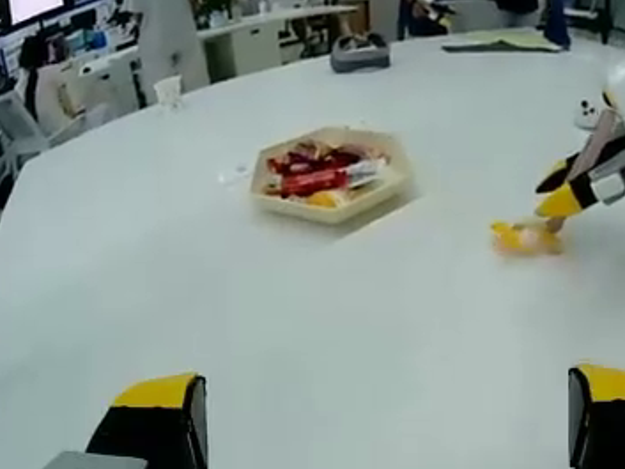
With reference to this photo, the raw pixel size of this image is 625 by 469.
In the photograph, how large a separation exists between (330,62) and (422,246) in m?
0.868

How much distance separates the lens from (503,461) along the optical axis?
7.45 inches

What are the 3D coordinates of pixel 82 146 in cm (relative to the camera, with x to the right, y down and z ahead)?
(-59.1, -20.1, 79.9)

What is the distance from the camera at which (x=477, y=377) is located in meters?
0.244

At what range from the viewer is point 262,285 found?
0.358m

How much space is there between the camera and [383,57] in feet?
3.037

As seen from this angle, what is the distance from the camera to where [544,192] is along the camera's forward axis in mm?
350

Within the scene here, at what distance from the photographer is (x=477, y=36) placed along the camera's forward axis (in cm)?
127.0

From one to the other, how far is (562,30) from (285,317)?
5.222 feet

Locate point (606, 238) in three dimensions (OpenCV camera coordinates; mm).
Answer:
(319, 11, 320)

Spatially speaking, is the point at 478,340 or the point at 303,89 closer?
the point at 478,340

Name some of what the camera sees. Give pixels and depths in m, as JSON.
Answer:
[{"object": "yellow snack packet", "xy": [524, 236], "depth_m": 0.330}, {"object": "hexagonal wooden tray", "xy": [330, 174], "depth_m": 0.452}, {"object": "white table", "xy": [335, 351], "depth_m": 0.288}]

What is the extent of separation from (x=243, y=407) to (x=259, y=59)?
2.871 meters

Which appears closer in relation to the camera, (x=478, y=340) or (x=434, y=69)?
(x=478, y=340)

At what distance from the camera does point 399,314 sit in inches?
12.07

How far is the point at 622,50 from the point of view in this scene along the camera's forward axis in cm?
116.9

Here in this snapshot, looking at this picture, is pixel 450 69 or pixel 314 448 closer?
pixel 314 448

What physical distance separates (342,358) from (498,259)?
0.181 m
